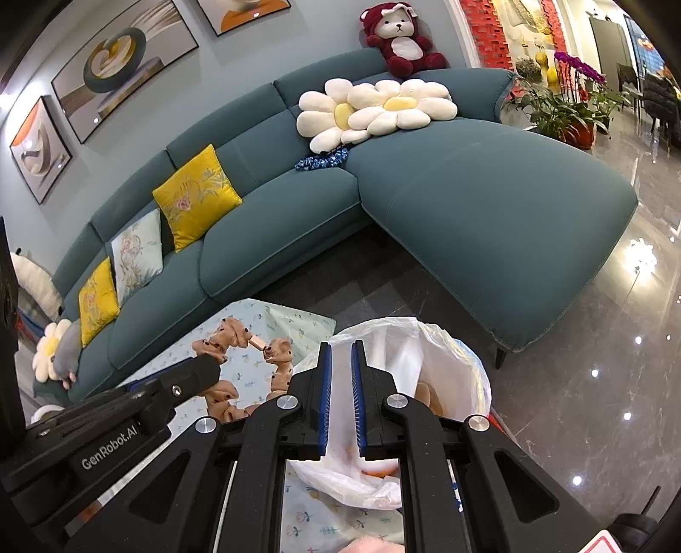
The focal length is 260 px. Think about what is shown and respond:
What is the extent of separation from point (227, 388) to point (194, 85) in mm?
1700

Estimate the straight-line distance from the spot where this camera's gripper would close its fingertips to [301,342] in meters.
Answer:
0.475

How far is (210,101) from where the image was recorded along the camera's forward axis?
111.1cm

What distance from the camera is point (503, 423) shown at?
54.6cm

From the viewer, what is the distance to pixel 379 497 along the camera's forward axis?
209mm

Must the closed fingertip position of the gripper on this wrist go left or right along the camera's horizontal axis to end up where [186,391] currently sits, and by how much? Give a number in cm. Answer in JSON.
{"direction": "left", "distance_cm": 7.6}

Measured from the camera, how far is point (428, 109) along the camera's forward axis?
36.96 inches

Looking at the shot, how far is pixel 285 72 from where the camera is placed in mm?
1173

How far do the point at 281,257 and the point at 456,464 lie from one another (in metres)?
0.921

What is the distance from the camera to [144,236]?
105.7 cm

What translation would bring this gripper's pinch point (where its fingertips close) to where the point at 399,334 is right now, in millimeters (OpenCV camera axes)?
(79, 32, 234)

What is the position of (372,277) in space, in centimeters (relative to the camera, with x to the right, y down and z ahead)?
(12.4, -3.5, 109.6)

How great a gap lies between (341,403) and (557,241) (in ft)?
1.702

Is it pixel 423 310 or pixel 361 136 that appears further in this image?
pixel 361 136

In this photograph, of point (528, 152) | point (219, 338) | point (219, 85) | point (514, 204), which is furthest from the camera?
point (219, 85)

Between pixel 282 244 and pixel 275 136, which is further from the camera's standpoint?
pixel 275 136

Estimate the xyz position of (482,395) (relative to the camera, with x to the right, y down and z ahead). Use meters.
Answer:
(0.159, 0.124, 0.251)

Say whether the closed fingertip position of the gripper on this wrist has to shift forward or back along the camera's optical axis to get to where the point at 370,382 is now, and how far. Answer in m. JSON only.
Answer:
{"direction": "back", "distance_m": 0.037}

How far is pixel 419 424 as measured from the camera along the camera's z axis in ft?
0.224

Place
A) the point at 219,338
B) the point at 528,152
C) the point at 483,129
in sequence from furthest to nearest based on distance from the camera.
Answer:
1. the point at 483,129
2. the point at 528,152
3. the point at 219,338

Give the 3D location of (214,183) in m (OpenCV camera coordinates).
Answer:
(-0.604, -0.485, 1.080)

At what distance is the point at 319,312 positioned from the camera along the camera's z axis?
1.076 meters

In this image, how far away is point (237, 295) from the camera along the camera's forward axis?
0.951 metres

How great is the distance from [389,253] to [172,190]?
1.127 meters

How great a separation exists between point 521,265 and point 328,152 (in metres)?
1.047

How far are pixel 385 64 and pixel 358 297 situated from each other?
1.434 metres

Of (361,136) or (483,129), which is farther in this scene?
(361,136)
